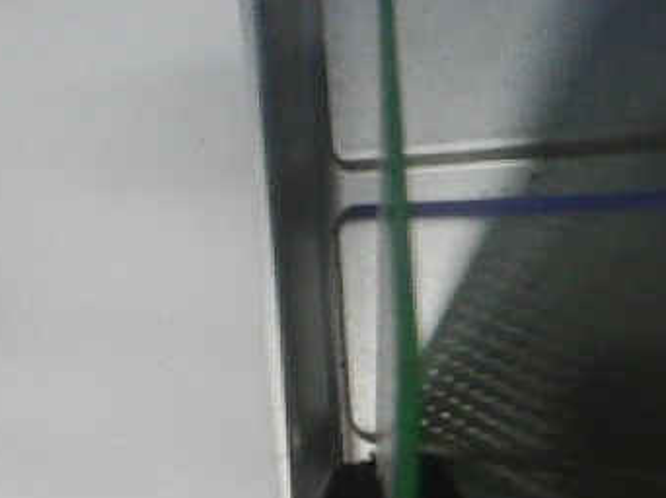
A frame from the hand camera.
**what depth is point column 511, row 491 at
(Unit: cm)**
13.9

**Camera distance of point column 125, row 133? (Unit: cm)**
19.5

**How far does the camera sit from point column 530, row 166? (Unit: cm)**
13.2

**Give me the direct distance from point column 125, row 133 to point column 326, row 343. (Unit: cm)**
6.6

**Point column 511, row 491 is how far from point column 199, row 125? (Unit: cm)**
8.8

